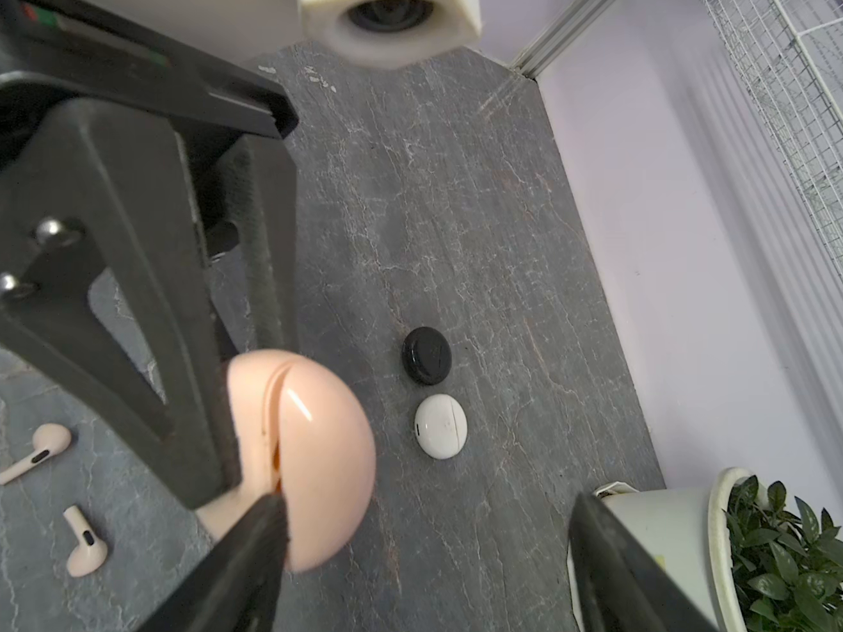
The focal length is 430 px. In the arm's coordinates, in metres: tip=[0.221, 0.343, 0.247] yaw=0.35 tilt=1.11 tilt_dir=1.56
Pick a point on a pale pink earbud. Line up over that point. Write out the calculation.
Pale pink earbud: pixel (51, 438)
Going straight down, the gripper lands at: (202, 534)
Gap right in the picture ≈ -0.087 m
Gap up in the picture ≈ 0.040 m
Picture right, in the arm's axes = (cos(yaw), sin(yaw)) = (cos(0.35), sin(0.35)) = (0.939, 0.343)
Picture up, in the arm's axes = (-sin(yaw), cos(yaw)) = (-0.343, 0.939)
Move = gap right · picture right + gap up · picture up = -0.087 · (0.939, 0.343) + 0.040 · (-0.343, 0.939) = (-0.095, 0.008) m
Goal = tip + move = (0.221, 0.343) + (-0.095, 0.008) = (0.126, 0.351) m
Length of the move = √((-0.095)² + 0.008²) = 0.095 m
Lined up already (within 0.02 m)? 0.095 ≥ 0.02, so no
